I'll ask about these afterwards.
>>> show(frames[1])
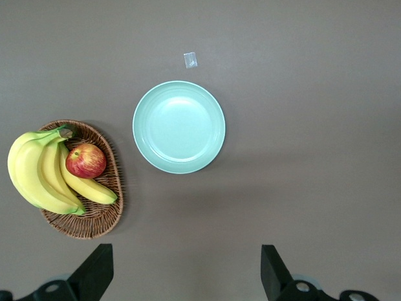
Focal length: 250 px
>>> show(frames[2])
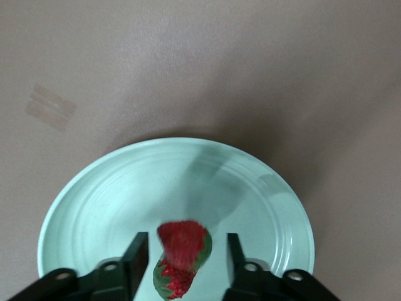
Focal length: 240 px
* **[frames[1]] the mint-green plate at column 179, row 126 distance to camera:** 22 inches.
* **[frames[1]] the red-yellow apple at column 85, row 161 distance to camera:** 20 inches.
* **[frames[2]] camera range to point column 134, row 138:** 7 inches.
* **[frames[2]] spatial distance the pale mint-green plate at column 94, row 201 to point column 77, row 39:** 4 inches.
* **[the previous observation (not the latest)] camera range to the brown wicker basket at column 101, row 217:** 23 inches.
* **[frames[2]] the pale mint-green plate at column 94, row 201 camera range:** 7 inches.
